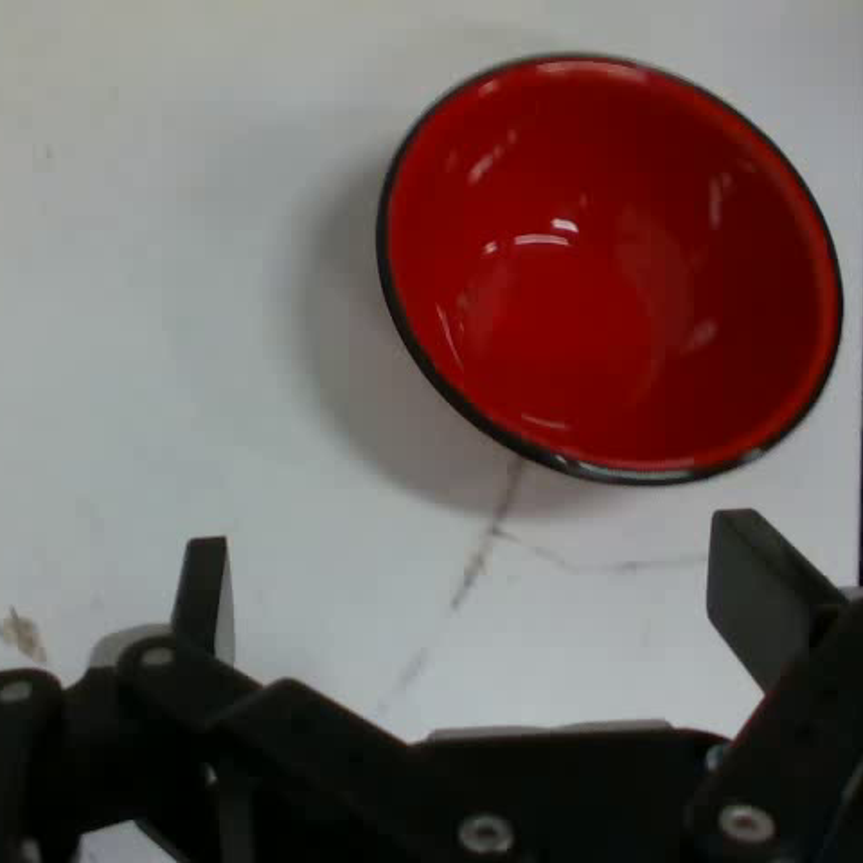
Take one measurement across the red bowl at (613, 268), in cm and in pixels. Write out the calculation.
Real span ~ 15.5 cm
Edges: (439, 101), (779, 441)
Span in the image = sqrt((779 - 439)**2 + (441 - 101)**2) = 481 px
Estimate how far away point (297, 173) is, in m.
0.429
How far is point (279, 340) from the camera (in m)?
0.403
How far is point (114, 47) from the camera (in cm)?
43.9
